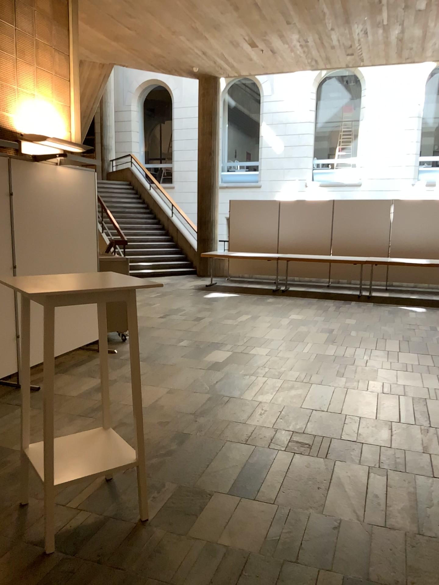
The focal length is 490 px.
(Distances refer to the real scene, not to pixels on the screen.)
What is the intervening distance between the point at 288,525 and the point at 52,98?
4373 mm

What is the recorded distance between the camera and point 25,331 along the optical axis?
292 cm

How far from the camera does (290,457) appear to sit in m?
3.07

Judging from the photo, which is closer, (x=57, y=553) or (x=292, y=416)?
(x=57, y=553)

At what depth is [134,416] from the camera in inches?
103

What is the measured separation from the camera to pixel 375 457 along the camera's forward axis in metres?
3.07

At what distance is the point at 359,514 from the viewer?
8.11ft

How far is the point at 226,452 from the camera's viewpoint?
3.12 m

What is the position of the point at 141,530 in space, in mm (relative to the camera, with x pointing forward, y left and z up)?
(2314, 365, -1159)

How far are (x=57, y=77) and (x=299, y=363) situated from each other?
3756mm

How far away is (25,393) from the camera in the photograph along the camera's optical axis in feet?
8.48

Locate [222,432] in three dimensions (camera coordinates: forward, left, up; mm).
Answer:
(3416, -23, -1023)

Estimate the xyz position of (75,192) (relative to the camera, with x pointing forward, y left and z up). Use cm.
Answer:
(486, 143, 94)

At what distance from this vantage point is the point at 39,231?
4.32 meters

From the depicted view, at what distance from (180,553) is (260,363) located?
2818 mm

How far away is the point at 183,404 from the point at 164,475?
1.06m

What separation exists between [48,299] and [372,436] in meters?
2.39

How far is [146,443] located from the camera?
322cm

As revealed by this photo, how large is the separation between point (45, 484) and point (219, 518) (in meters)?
0.86
